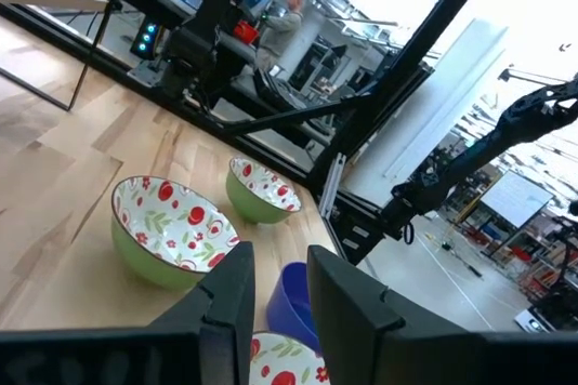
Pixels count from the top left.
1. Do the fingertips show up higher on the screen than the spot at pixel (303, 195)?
no
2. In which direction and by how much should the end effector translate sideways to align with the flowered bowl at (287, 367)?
right: 0.014 m
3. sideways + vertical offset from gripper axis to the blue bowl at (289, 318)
right: 0.021 m; down: 0.147 m
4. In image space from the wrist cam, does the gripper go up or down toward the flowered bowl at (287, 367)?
down
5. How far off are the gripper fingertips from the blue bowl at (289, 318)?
0.214 m
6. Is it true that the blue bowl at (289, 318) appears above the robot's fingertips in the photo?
no
